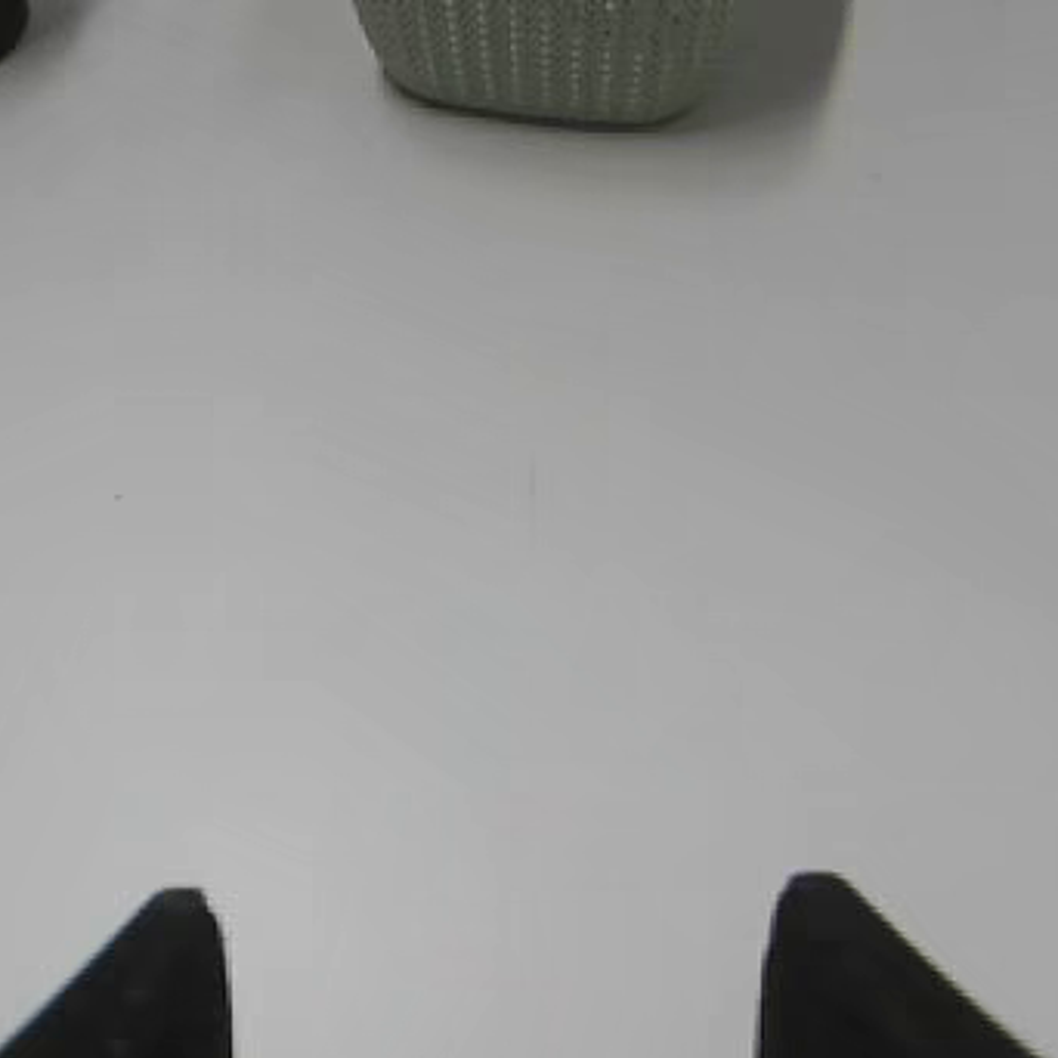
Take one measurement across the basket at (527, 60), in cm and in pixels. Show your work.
Physical size ≈ 11.1 cm
Edge pixels: (382, 63), (716, 63)
Size in the image = 716 - 382 = 334 px
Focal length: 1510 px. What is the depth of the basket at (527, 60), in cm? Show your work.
Distance = focal length * physical size / size in the image = 1510 * 11.1 / 334 = 50.2 cm
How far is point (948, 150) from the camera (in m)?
0.508
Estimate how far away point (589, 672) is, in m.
0.400
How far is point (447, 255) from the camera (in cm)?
48.6
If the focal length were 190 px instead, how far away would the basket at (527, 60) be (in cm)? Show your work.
Distance = focal length * physical size / size in the image = 190 * 11.1 / 334 = 6.3 cm
